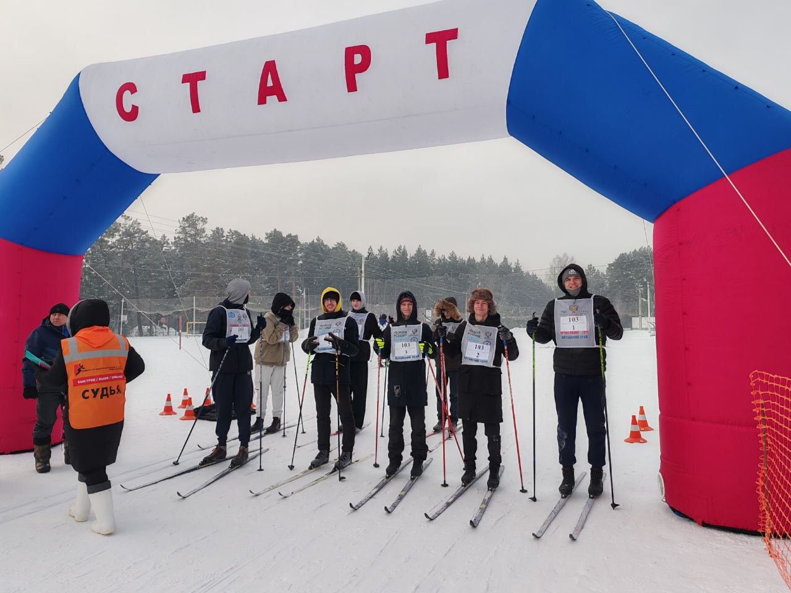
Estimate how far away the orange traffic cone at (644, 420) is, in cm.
618.8
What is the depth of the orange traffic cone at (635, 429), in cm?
564.1
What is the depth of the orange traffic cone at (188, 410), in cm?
691.0
